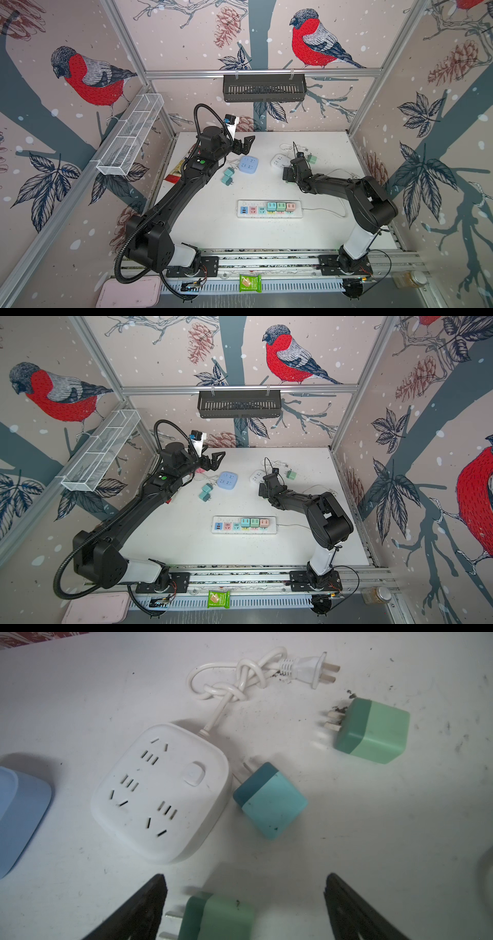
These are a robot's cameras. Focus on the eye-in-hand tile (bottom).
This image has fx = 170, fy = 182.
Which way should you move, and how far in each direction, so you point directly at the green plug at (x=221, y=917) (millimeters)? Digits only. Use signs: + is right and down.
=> [-14, +32]
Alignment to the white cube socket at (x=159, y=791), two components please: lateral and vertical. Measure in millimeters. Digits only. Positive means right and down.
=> [-66, -21]
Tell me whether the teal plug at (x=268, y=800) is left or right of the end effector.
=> right
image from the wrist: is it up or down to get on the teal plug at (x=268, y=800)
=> up
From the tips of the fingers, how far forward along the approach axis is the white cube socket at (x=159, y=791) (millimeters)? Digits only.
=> 57
